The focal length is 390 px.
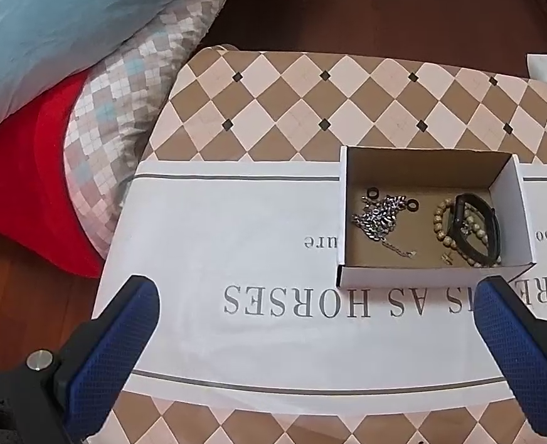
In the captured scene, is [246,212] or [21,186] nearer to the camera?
[246,212]

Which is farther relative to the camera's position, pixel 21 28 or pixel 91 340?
pixel 21 28

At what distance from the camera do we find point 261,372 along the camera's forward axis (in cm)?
34.7

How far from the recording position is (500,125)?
422mm

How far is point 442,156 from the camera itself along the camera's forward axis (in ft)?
1.137

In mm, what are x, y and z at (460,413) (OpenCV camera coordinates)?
(169, 189, 303)

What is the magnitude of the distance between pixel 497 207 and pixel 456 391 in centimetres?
19.8

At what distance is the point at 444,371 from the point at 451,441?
0.240 feet

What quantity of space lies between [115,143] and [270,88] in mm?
221

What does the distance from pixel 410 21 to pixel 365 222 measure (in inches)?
43.35

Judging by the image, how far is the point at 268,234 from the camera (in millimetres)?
404

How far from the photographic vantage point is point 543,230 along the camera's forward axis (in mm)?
361

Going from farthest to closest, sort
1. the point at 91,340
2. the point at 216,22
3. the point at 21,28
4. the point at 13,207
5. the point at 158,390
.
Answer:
1. the point at 216,22
2. the point at 13,207
3. the point at 21,28
4. the point at 158,390
5. the point at 91,340

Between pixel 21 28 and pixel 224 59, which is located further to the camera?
pixel 224 59

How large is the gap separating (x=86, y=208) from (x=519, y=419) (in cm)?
56.5

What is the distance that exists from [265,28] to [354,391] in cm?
120.2

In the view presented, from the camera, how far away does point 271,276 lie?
38.5 cm

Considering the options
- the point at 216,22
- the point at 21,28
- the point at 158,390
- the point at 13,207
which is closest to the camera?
the point at 158,390

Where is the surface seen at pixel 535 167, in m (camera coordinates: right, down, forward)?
(0.321, -0.057, 0.392)

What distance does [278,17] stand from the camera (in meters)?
1.219

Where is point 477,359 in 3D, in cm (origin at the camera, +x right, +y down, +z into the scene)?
(19.1, 14.1, 32.1)

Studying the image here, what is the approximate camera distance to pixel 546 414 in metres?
0.063

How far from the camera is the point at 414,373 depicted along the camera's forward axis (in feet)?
1.074
